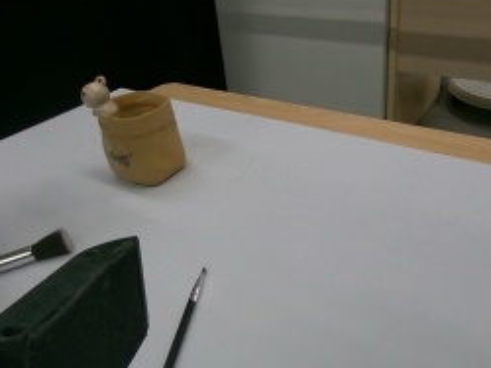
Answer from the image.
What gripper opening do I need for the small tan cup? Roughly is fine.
approx. 8 centimeters
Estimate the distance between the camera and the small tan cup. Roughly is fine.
approx. 41 centimeters
